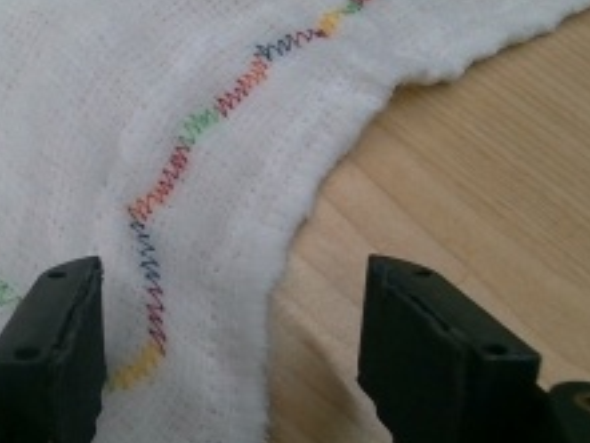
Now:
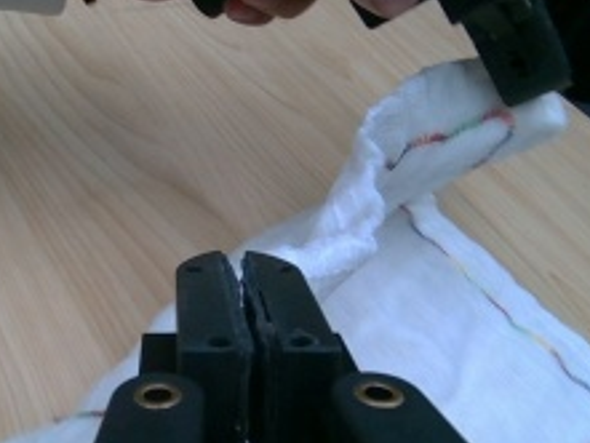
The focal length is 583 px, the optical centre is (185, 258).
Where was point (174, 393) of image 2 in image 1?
on the gripper
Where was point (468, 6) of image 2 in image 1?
out of view
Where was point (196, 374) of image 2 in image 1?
on the gripper
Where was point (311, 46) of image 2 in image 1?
out of view
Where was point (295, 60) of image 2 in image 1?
out of view
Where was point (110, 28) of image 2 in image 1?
out of view
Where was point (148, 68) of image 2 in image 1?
out of view
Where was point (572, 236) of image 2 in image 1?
out of view
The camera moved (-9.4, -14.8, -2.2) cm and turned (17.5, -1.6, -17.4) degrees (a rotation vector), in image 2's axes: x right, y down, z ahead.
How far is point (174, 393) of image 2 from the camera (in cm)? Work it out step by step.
Same point in image 1: it moves with the camera, so can't triangulate
Estimated depth ≈ 7.0 cm
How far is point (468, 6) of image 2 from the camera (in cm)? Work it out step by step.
Same point in image 1: out of view, so can't triangulate
Estimated depth ≈ 19.5 cm
